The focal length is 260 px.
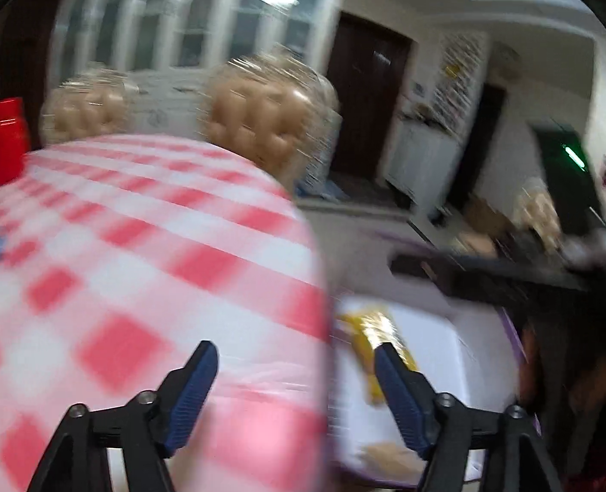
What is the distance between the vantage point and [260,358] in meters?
0.16

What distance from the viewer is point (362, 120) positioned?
281.4cm

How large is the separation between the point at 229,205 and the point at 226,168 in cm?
15.8

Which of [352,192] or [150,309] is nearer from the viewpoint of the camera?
[150,309]

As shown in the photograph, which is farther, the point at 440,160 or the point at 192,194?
the point at 440,160

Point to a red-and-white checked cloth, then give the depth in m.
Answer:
(128, 258), 0.209 m

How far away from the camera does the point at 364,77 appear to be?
99.30 inches

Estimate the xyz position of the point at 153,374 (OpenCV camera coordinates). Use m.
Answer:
(-0.091, 0.075, 0.127)

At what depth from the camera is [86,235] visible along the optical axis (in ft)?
0.74

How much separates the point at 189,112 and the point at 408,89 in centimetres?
244.3

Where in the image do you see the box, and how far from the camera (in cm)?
[463, 348], 34.8 cm

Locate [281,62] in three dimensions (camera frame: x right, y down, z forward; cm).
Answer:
(-7.2, -68.2, 80.7)

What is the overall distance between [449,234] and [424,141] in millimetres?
1036

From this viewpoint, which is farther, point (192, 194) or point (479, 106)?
point (479, 106)

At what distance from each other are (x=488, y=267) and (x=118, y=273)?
26.7 cm

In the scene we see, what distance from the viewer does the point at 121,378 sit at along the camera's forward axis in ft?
0.39

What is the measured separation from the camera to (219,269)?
8.76 inches

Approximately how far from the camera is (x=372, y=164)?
316.2 centimetres

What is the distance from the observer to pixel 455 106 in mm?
2261

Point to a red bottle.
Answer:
(5,142)
